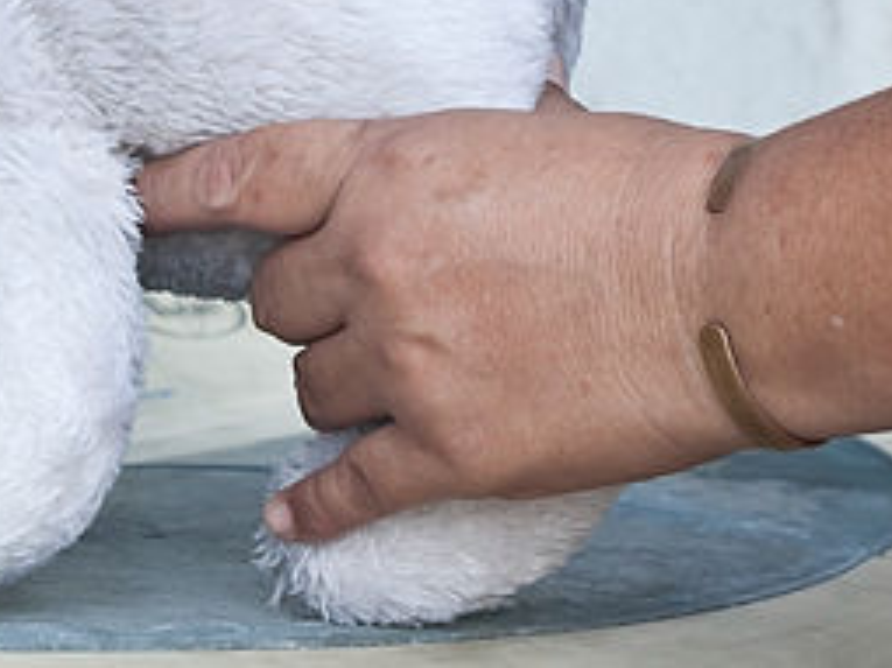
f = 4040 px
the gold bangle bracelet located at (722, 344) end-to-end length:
6.5 centimeters
